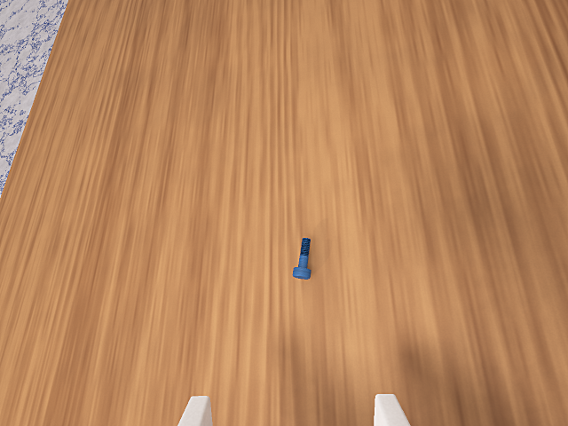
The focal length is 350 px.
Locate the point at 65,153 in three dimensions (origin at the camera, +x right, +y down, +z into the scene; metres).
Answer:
(-0.225, -0.061, 0.361)

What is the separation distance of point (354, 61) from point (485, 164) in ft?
0.43

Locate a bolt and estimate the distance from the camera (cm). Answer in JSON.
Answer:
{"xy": [303, 261], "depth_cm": 22.2}

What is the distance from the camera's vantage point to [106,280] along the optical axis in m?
0.28

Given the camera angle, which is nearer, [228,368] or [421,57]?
[228,368]

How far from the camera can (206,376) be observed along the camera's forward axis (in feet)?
0.74

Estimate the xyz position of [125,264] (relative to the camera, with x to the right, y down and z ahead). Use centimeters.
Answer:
(-12.7, 4.1, 28.0)

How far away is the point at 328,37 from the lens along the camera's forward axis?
0.979 feet

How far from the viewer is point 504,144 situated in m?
0.22

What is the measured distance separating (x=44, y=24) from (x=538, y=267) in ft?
8.52

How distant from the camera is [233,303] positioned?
23.7cm

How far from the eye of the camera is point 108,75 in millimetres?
387

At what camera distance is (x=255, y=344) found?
22.2cm

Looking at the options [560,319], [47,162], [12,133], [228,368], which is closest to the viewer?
[560,319]

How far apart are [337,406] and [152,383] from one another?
0.411ft

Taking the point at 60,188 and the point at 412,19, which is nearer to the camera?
the point at 412,19

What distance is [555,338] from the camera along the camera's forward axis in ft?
0.57

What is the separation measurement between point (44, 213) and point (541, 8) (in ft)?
1.45
